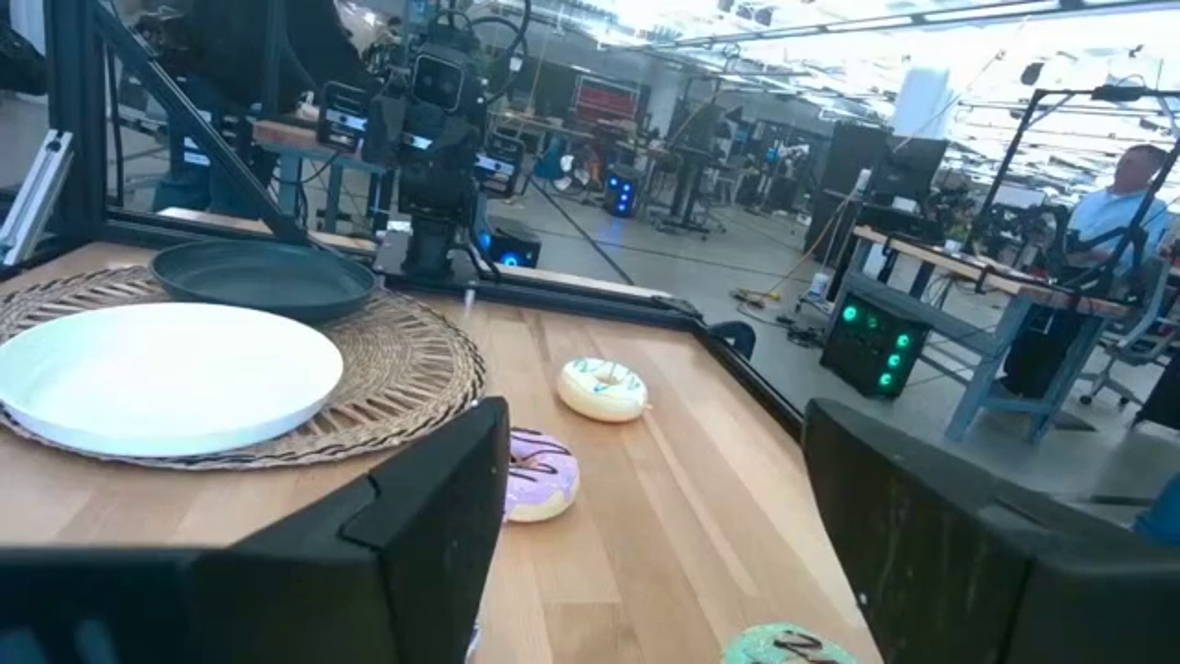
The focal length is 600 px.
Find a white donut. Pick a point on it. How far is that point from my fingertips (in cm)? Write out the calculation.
Where the fingertips would meet: pixel (646, 432), depth ≈ 10.9 cm
White donut: pixel (600, 386), depth ≈ 53.8 cm
Ahead = object depth - fingertip depth = 53.8 - 10.9 = 42.9 cm
Right of the fingertips ≈ 0.0 cm
Down from the fingertips ≈ 3.2 cm
Straight-line distance = √(ahead² + right² + down²) = √(42.9² + 0.0² + 3.2²) = 43.0 cm
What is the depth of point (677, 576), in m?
0.37
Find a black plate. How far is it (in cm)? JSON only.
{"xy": [288, 279], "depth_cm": 63.4}
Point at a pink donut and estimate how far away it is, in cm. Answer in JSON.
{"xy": [542, 467], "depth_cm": 39.0}
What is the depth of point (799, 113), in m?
5.20
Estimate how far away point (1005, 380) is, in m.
3.51
